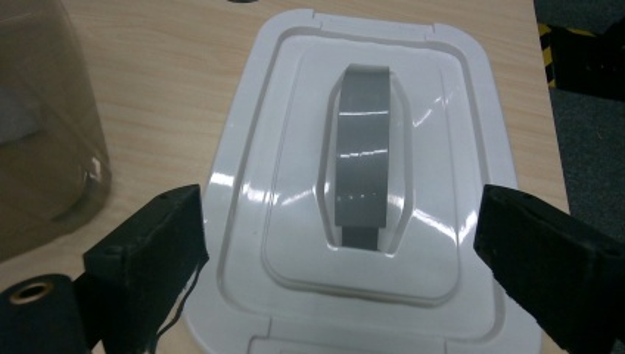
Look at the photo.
The z-distance from the camera to point (x=22, y=255) is sixteen centimetres.
Between point (x=246, y=37) and the grey handle seen at (x=361, y=158), the object deeper in the scene is point (x=246, y=37).
Relative to point (x=363, y=316), point (x=139, y=108) is further back by six centimetres.
Seen from the camera, point (x=522, y=198) lies at a depth of eight centimetres.
The camera is separated from point (x=213, y=320) by fourteen centimetres.
Point (x=333, y=149) appears at a camera distance of twenty centimetres.
distance from the grey handle seen at (x=361, y=158) to point (x=22, y=255) is roughly eighteen centimetres
